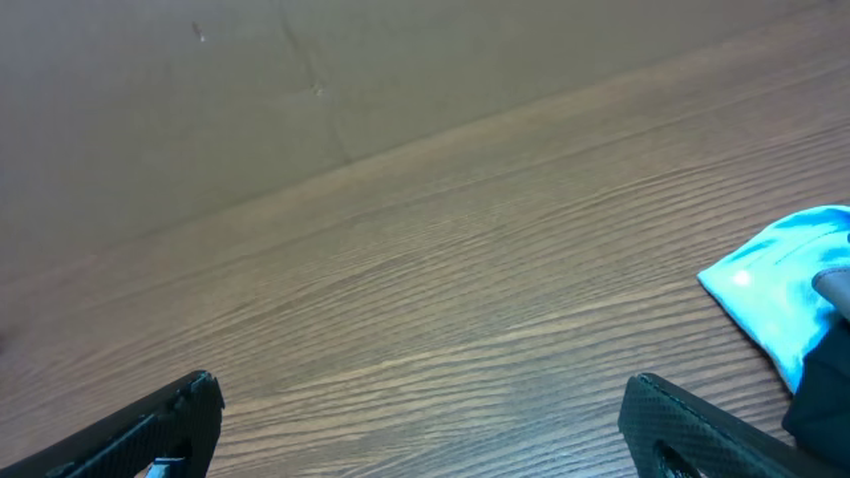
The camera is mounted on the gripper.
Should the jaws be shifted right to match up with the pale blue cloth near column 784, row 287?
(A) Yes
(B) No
A
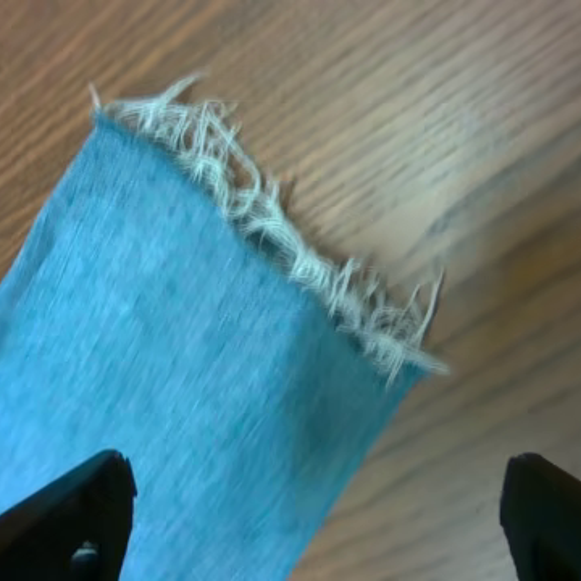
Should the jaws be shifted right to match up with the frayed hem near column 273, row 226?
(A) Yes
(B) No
B
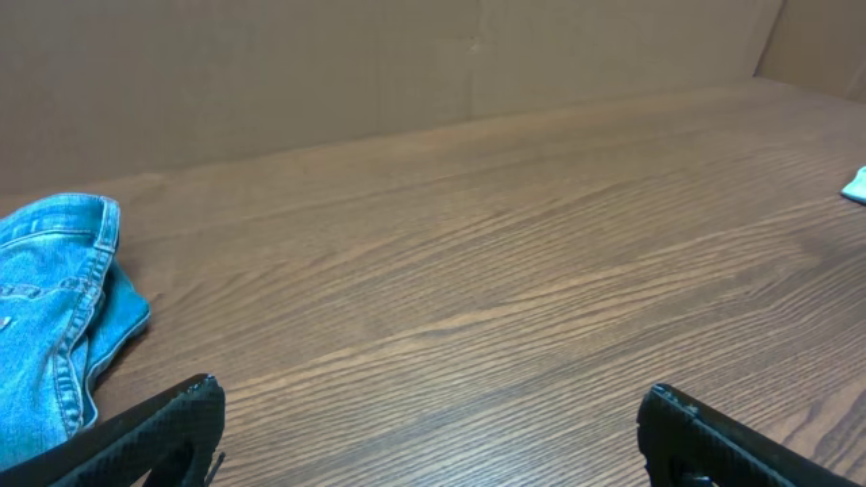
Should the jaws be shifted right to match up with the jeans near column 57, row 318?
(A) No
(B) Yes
A
